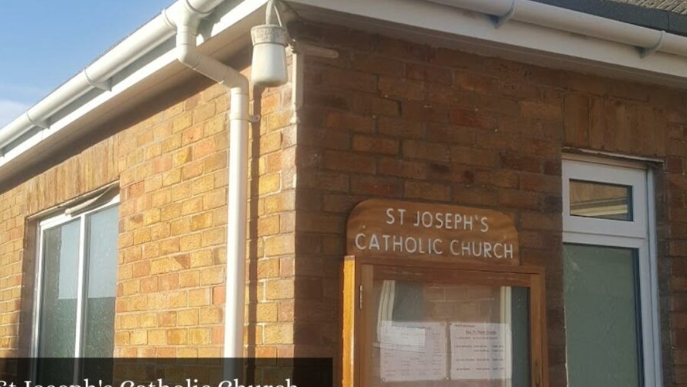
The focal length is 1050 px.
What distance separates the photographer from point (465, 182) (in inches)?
184

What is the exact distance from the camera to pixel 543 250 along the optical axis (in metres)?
4.84

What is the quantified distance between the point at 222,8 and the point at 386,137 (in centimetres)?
89

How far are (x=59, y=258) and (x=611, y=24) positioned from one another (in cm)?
408

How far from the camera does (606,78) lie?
5184 mm

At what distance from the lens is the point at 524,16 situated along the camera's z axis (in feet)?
14.7

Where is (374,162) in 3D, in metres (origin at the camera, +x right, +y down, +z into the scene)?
(0.13, -0.13, 4.43)

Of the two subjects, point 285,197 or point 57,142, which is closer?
point 285,197

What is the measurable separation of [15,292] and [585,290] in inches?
165

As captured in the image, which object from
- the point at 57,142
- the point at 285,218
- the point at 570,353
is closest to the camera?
the point at 285,218

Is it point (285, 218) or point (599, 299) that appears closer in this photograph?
point (285, 218)

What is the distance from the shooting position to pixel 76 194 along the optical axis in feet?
21.4

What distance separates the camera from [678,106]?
537 centimetres

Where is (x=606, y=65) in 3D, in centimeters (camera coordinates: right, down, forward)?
(125, -61, 497)

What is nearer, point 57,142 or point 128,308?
point 128,308

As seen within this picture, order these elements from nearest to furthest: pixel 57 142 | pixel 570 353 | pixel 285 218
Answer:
pixel 285 218 < pixel 570 353 < pixel 57 142

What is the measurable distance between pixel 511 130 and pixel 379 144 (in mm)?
743

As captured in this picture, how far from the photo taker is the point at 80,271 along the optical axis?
6513 millimetres

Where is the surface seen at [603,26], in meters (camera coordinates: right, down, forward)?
(1.15, -0.74, 4.65)

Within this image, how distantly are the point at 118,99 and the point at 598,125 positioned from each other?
253 cm

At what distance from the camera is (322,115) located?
4.35 meters

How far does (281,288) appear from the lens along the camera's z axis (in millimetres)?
4237

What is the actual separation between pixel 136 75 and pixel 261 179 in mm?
1172
